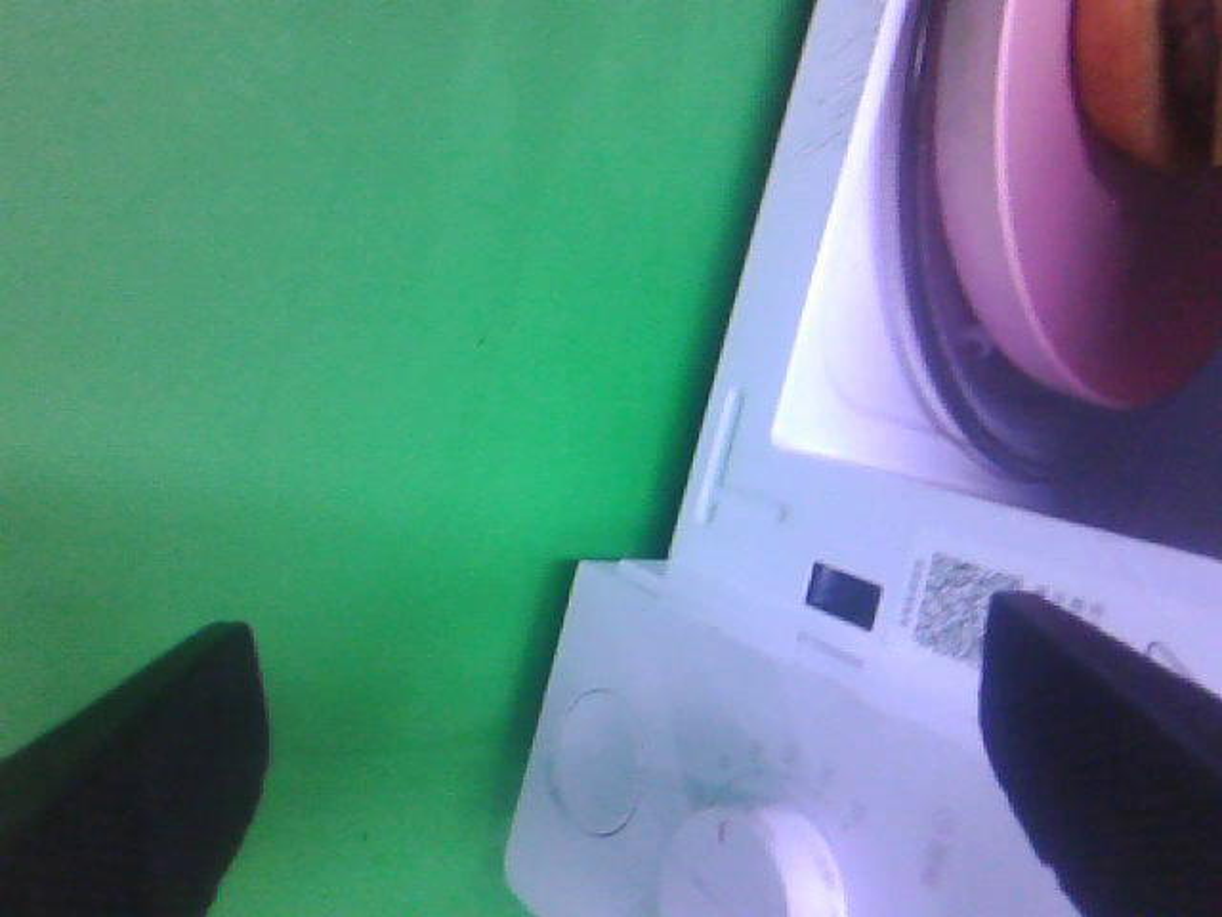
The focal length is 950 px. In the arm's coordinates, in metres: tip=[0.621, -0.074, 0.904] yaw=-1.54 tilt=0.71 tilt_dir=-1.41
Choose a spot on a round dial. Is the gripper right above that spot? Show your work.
Round dial: pixel (753, 868)
Spot straight below the gripper: (220, 439)
Offset right in the image ~ 0.054 m
Offset up in the image ~ -0.072 m
Image right, in the arm's axes = (cos(yaw), sin(yaw)) = (cos(-1.54), sin(-1.54)) = (0.031, -1.000)
Image up, in the arm's axes = (-sin(yaw), cos(yaw)) = (1.000, 0.031)
Move = offset right * image right + offset up * image up = 0.054 * (0.031, -1.000) + (-0.072) * (1.000, 0.031) = (-0.070, -0.056) m
Target = tip + move = (0.621, -0.074) + (-0.070, -0.056) = (0.551, -0.130) m
Length of the move = sqrt((-0.070)**2 + (-0.056)**2) = 0.090 m
Lined up (within 0.02 m)? 0.090 >= 0.02, so no
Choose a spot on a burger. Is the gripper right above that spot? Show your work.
Burger: pixel (1146, 79)
Spot straight below the gripper: (220, 439)
Offset right in the image ~ 0.253 m
Offset up in the image ~ 0.084 m
Image right, in the arm's axes = (cos(yaw), sin(yaw)) = (cos(-1.54), sin(-1.54)) = (0.031, -1.000)
Image up, in the arm's axes = (-sin(yaw), cos(yaw)) = (1.000, 0.031)
Move = offset right * image right + offset up * image up = 0.253 * (0.031, -1.000) + 0.084 * (1.000, 0.031) = (0.092, -0.250) m
Target = tip + move = (0.621, -0.074) + (0.092, -0.250) = (0.713, -0.324) m
Length of the move = sqrt(0.092**2 + (-0.250)**2) = 0.266 m
Lined up (within 0.02 m)? 0.266 >= 0.02, so no
